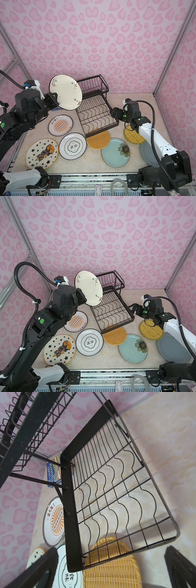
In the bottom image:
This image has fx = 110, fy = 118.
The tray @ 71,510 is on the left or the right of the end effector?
Left
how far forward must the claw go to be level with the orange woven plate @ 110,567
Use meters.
Approximately 0.110 m
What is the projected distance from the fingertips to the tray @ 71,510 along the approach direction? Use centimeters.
Approximately 24.5 cm
